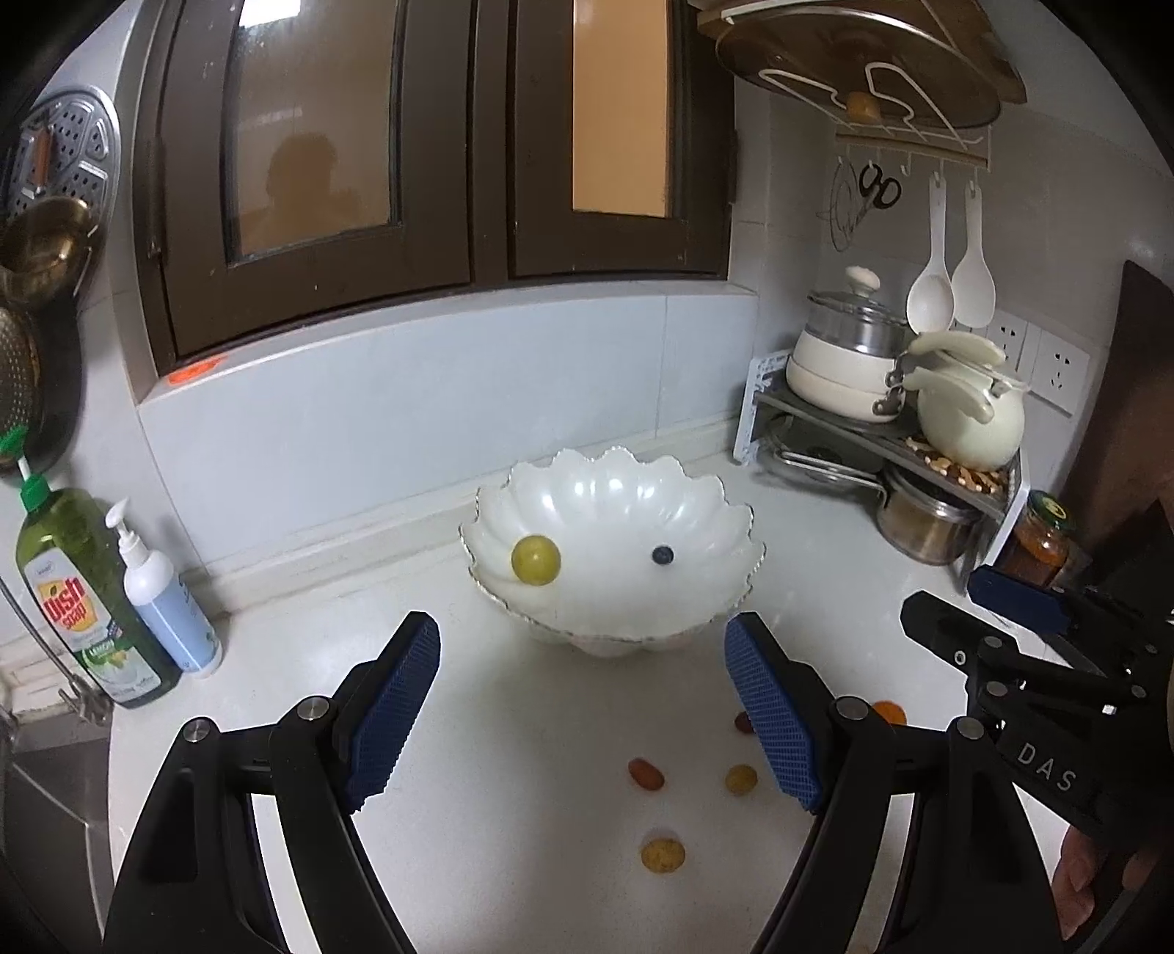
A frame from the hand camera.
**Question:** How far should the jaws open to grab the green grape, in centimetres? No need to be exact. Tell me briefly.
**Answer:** Approximately 5 centimeters.

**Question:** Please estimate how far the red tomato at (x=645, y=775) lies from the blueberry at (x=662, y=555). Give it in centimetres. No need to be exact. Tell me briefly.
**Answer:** ~23 centimeters

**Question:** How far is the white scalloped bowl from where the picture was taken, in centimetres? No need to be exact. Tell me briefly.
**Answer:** The depth is 47 centimeters.

